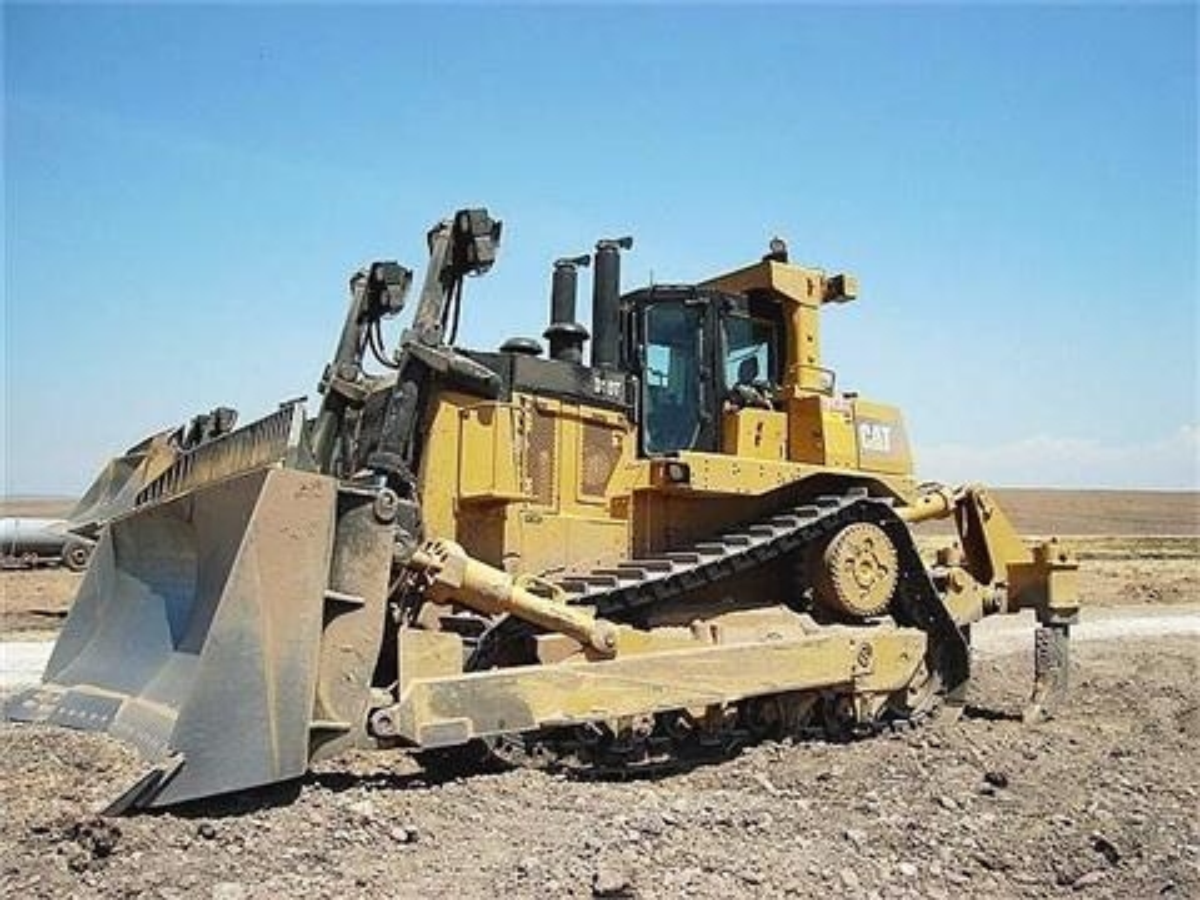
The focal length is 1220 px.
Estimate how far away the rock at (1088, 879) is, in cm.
546.1
